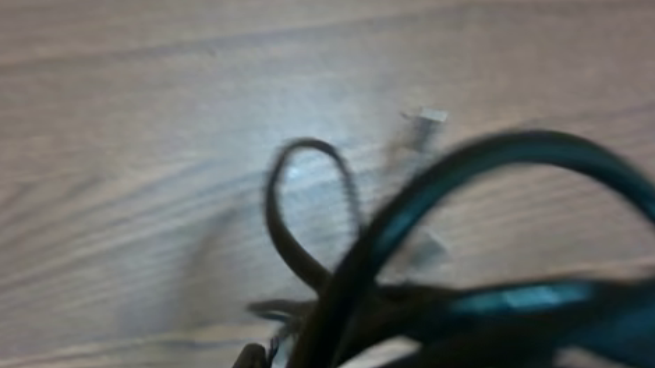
Q: Does the spot at pixel (x=528, y=108) or the spot at pixel (x=272, y=331) sit farther from the camera?
[A] the spot at pixel (x=272, y=331)
[B] the spot at pixel (x=528, y=108)
A: [B]
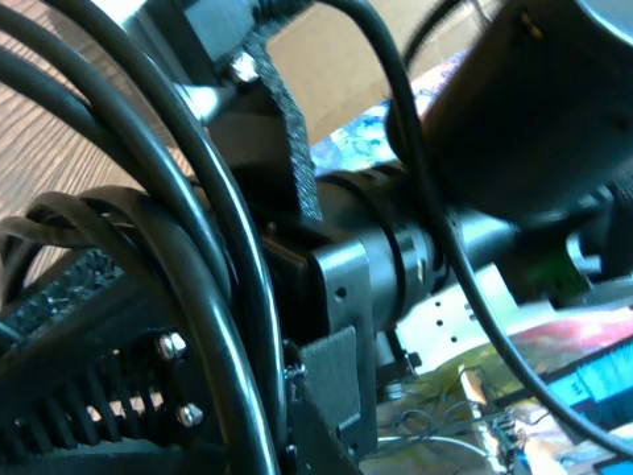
Q: Does the spot at pixel (x=596, y=235) or the spot at pixel (x=554, y=181) sit farther from the camera?
[A] the spot at pixel (x=596, y=235)
[B] the spot at pixel (x=554, y=181)
A: [A]
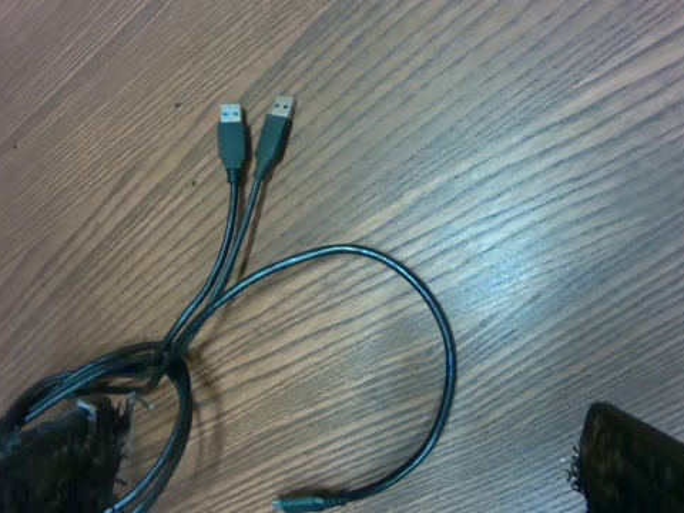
Q: Does the spot at pixel (x=90, y=478) or the spot at pixel (x=348, y=198) sit farther from the camera?
[A] the spot at pixel (x=348, y=198)
[B] the spot at pixel (x=90, y=478)
A: [A]
